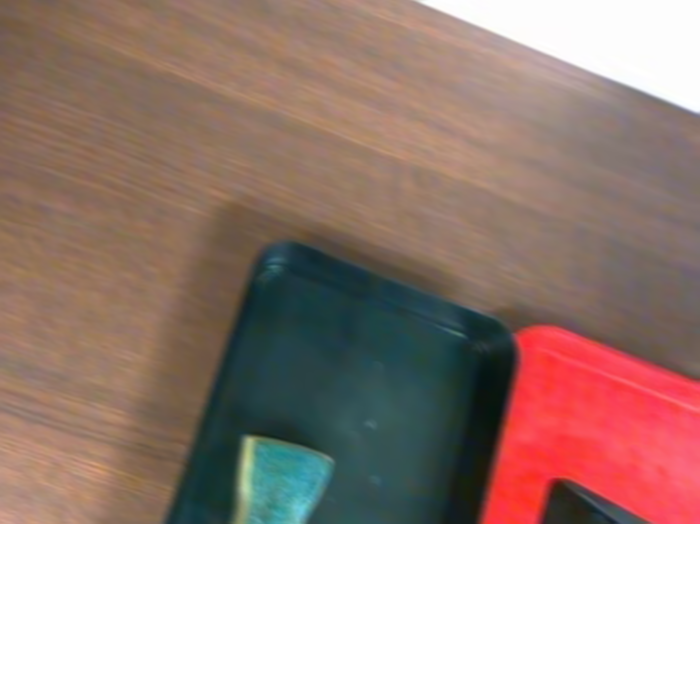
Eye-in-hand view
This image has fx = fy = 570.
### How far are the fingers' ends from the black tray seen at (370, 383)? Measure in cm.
about 31.1 cm

